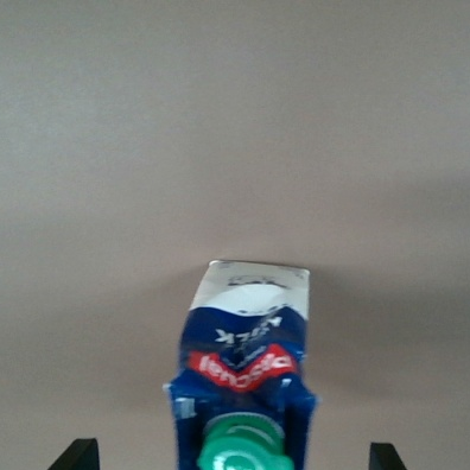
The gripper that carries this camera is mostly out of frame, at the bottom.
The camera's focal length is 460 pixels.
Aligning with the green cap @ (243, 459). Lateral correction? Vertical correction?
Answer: right: 2 mm and down: 1 mm
